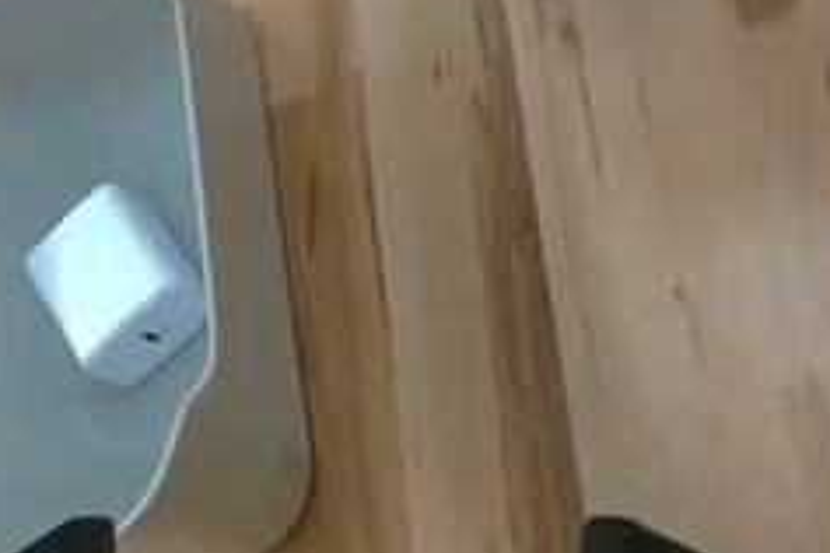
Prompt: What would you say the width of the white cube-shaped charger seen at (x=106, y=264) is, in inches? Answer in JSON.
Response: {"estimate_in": 1.6}

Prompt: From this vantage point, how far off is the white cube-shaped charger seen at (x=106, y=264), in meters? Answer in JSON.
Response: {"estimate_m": 0.328}

